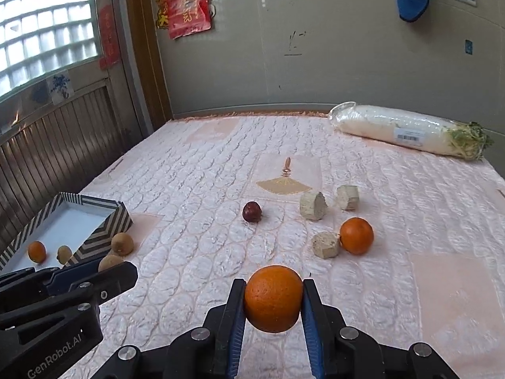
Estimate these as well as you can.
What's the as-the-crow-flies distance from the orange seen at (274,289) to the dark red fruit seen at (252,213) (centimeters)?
My estimate is 17.2 centimeters.
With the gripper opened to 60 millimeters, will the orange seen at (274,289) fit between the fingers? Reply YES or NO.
YES
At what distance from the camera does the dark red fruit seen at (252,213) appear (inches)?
Its depth is about 10.6 inches.
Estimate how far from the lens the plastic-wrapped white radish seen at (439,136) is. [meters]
The plastic-wrapped white radish seen at (439,136) sits about 0.335 meters away.
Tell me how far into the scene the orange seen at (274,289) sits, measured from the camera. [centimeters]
Roughly 10.3 centimeters from the viewpoint.
